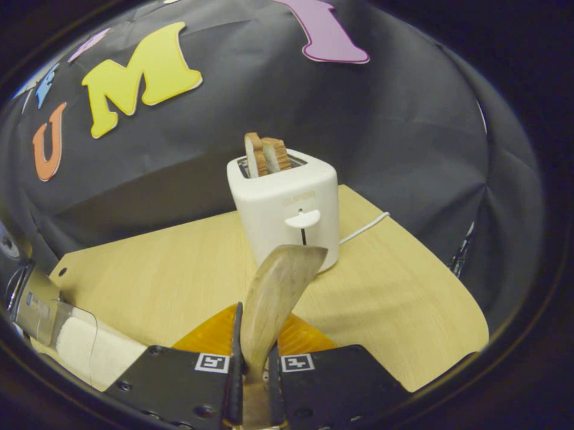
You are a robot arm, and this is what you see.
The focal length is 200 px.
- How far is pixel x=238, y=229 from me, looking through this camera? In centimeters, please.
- Roughly 40cm.
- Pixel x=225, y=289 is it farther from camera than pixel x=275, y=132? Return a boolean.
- False
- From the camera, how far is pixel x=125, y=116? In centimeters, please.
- Roughly 29cm.
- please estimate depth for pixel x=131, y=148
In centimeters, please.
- Roughly 33cm.
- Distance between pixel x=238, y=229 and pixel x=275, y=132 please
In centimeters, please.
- Roughly 25cm.
